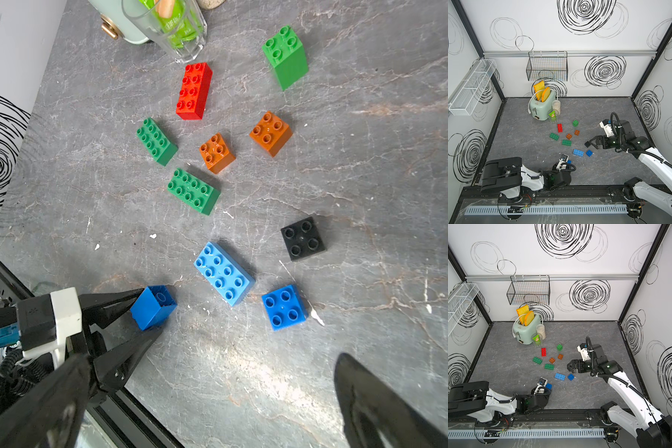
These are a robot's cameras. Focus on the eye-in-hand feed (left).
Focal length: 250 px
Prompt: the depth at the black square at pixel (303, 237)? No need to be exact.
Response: 23 cm.

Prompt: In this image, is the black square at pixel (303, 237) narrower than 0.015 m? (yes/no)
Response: No.

